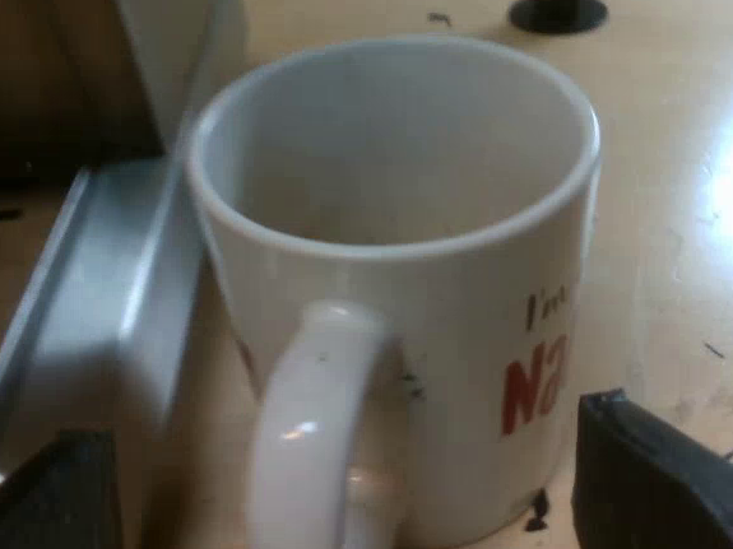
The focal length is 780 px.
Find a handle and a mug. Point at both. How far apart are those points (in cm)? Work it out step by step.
Handle: pixel (312, 457), depth ≈ 12.1 cm
Mug: pixel (427, 228), depth ≈ 21.2 cm
Difference across the image ≈ 5.2 cm
Depth difference = 21.2 - 12.1 = 9.1 cm
Distance = sqrt(difference across the image^2 + depth difference^2) = sqrt(5.2^2 + 9.1^2) = 10.5 cm
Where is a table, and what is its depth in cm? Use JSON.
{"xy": [669, 164], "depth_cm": 30.8}
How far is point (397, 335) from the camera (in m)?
0.14
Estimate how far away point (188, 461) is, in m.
0.22
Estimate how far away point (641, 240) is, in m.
0.28
